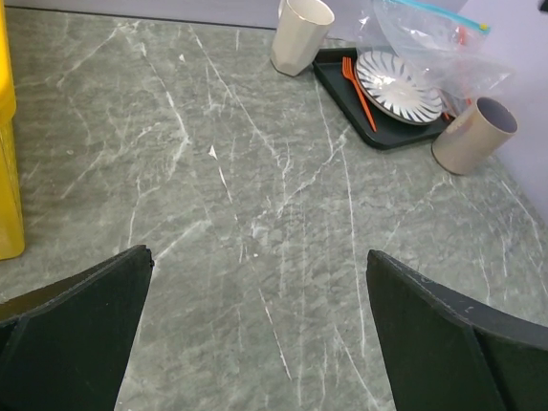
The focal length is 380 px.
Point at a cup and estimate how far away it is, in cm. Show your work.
Position in the image: (305, 18)
Edges: (277, 28), (321, 41)
Apparent size = sqrt((321 - 277)**2 + (41 - 28)**2) = 46 px
True size ~ 7.5 cm
Depth = focal length * true size / apparent size = 380 * 7.5 / 46 = 62.0 cm
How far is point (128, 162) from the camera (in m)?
0.471
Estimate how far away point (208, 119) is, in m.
0.553
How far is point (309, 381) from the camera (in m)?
0.403
